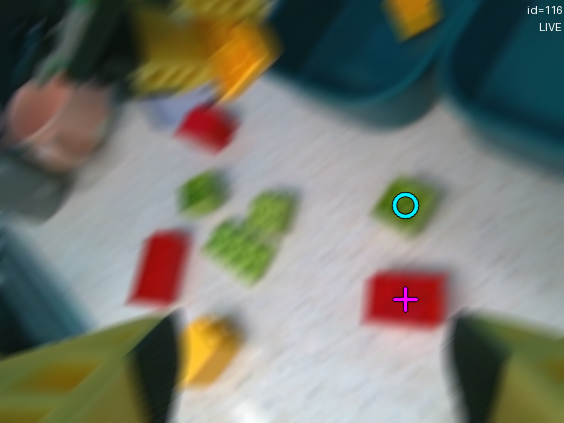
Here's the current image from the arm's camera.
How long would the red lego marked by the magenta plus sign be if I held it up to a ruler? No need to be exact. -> Roughly 5 centimetres
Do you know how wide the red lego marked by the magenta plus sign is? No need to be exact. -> Roughly 3 centimetres
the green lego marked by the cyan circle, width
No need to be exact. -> Roughly 4 centimetres
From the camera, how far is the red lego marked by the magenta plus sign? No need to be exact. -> Roughly 26 centimetres
